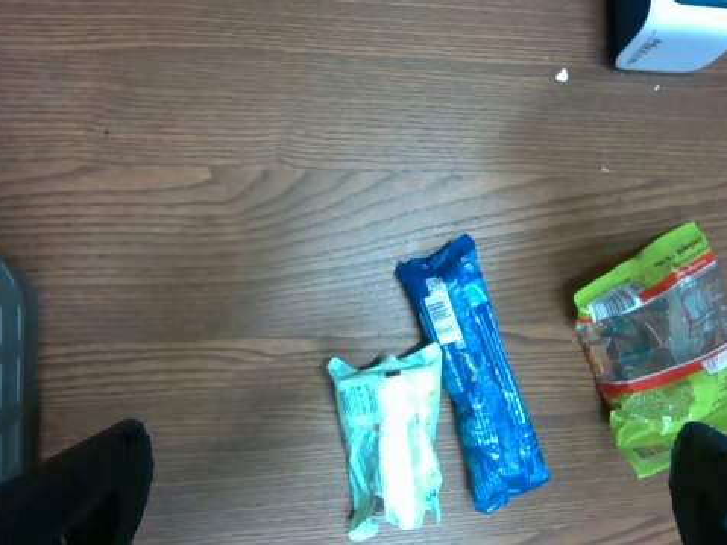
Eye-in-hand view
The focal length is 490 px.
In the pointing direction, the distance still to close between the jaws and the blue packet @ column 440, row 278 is 9.7in.
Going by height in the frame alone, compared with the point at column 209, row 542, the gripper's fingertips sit higher.
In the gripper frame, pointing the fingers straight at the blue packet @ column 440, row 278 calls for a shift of 1.0in to the right and 3.4in down.
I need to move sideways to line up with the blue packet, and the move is 1.0in to the right.
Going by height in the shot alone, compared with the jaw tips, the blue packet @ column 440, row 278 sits higher.
